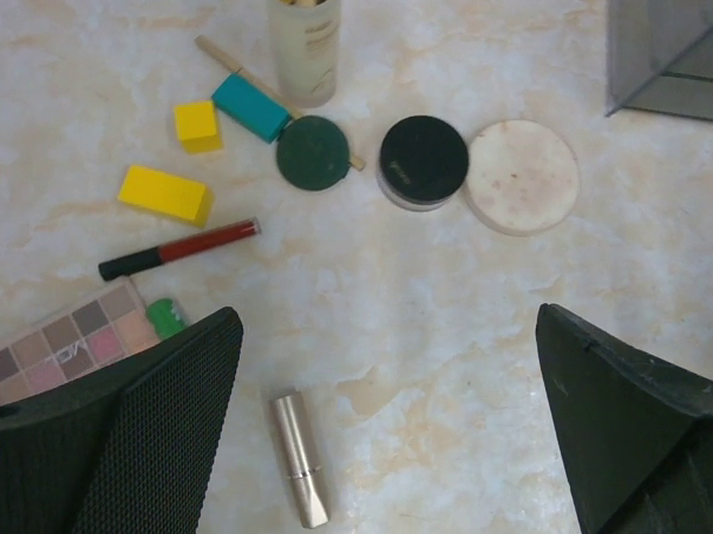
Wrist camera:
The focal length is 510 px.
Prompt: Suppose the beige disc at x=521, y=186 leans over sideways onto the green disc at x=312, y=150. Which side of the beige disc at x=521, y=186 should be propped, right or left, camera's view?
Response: left

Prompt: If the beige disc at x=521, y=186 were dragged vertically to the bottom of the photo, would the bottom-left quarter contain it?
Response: no

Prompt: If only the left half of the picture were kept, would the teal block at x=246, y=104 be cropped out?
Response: no

